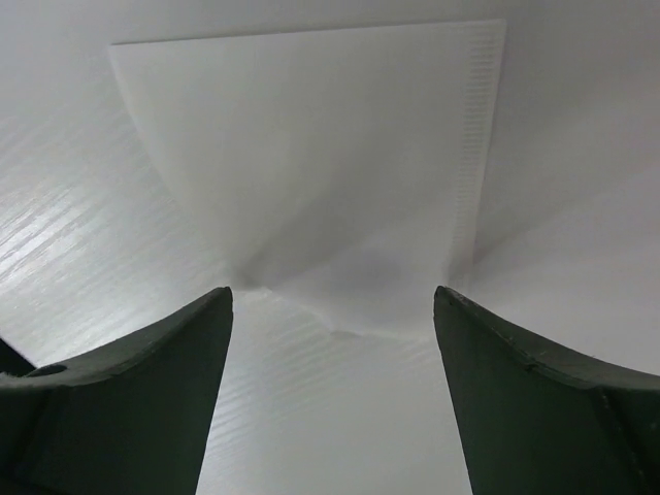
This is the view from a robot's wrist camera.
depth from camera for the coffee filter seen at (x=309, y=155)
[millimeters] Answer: about 136 mm
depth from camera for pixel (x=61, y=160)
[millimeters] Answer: about 138 mm
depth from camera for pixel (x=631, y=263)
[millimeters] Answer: about 152 mm
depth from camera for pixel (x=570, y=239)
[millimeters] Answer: about 148 mm
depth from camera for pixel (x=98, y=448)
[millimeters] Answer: about 66 mm
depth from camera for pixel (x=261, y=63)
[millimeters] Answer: about 124 mm
